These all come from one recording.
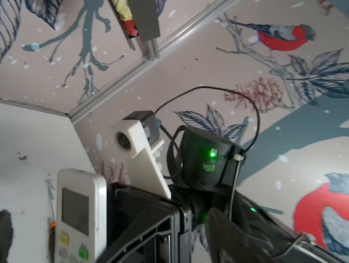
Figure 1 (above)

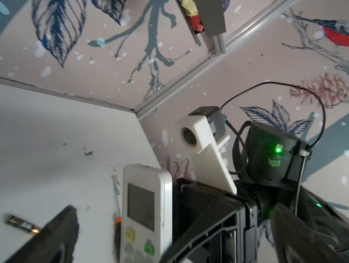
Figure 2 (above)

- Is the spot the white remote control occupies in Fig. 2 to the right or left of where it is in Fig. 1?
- Right.
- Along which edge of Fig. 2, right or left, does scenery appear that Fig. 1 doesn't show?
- Left.
